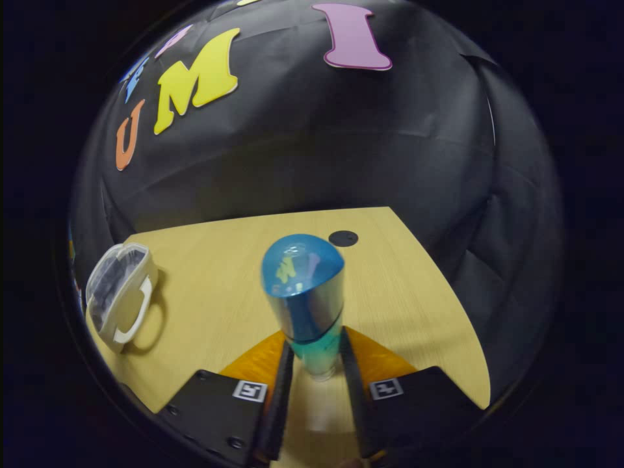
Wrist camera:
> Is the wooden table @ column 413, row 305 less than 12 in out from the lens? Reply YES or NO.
YES
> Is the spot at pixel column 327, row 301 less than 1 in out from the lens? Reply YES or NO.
NO
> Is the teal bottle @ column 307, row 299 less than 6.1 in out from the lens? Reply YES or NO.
YES
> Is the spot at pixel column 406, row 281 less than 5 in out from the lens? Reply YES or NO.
NO
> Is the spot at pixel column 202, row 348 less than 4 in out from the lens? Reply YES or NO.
NO
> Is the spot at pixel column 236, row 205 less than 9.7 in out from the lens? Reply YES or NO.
NO
